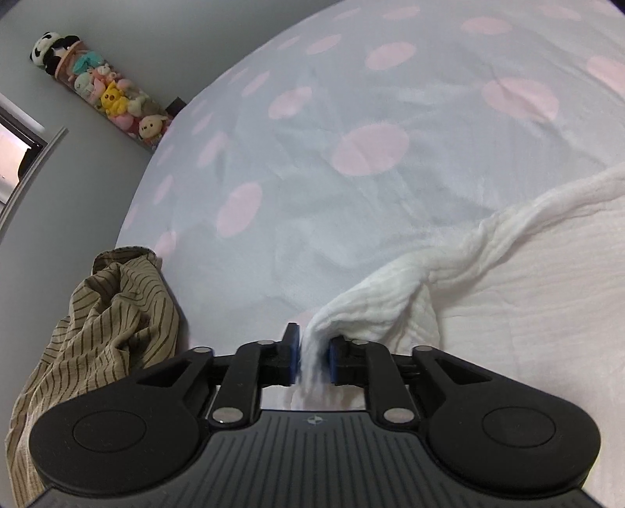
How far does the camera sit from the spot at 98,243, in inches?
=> 43.4 in.
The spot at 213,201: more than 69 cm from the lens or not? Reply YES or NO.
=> NO.
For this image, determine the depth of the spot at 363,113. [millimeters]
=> 237 mm.
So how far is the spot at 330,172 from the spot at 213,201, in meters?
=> 0.153 m.
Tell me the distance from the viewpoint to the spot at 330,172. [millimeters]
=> 225 mm.
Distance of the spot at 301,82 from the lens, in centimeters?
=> 33.7 cm.
